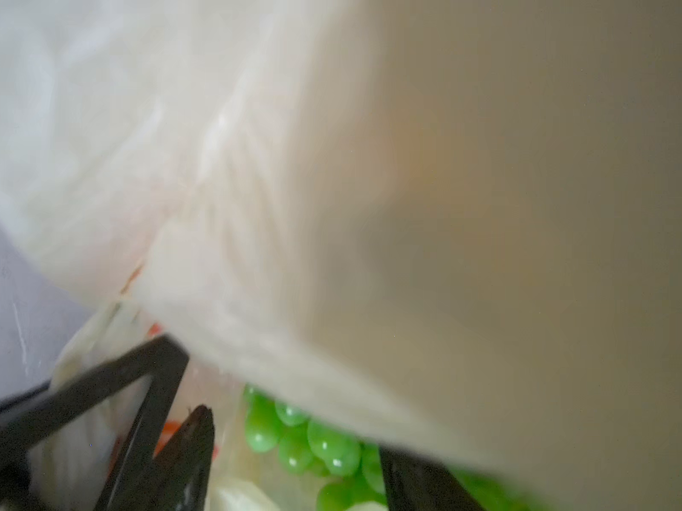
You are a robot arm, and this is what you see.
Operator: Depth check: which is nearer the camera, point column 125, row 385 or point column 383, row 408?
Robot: Point column 125, row 385.
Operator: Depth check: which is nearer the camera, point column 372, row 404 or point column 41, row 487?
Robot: Point column 41, row 487.
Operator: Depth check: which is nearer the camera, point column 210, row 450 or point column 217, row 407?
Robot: Point column 210, row 450.
